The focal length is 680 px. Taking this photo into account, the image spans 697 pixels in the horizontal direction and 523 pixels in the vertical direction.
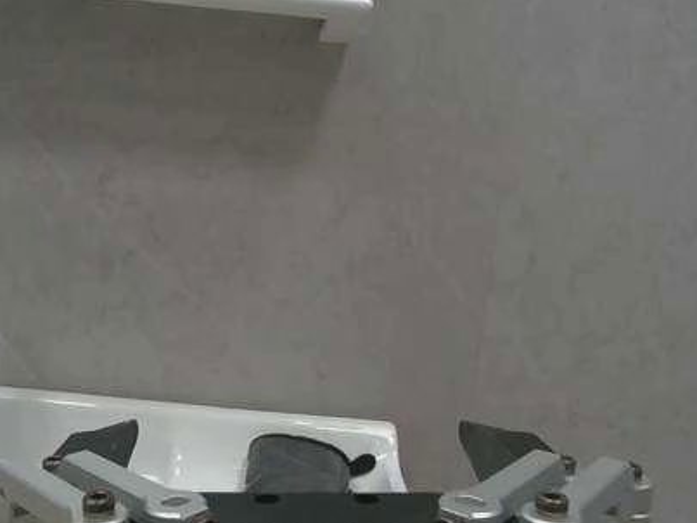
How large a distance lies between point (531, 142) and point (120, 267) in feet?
1.38

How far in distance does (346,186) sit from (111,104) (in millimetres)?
238

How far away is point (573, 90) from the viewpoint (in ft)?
2.24

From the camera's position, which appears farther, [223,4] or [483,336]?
[483,336]

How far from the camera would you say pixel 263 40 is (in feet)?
2.08

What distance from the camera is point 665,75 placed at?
2.273ft

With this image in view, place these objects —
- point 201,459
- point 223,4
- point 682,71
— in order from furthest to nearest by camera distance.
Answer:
point 682,71 → point 201,459 → point 223,4

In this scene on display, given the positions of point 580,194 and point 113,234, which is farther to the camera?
point 580,194

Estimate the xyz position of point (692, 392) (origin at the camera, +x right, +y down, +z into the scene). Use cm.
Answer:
(35.4, 13.7, 74.1)

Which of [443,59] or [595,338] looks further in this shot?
[595,338]

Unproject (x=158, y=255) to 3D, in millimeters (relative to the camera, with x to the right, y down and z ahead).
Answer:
(-187, -6, 647)

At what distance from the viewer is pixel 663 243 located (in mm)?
716

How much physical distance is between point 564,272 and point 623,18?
0.25 m

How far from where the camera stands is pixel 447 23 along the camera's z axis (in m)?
0.66

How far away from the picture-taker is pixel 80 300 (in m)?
0.64

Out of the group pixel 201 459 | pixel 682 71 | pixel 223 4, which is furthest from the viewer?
pixel 682 71

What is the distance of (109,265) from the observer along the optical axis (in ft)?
2.10

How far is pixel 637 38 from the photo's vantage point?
684 millimetres

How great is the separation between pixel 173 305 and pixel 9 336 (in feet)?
0.55

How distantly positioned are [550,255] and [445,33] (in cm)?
24.1

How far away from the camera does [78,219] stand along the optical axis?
0.63 metres

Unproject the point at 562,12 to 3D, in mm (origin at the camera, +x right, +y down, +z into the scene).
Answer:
(201, -235, 671)

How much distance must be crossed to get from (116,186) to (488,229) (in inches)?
14.47
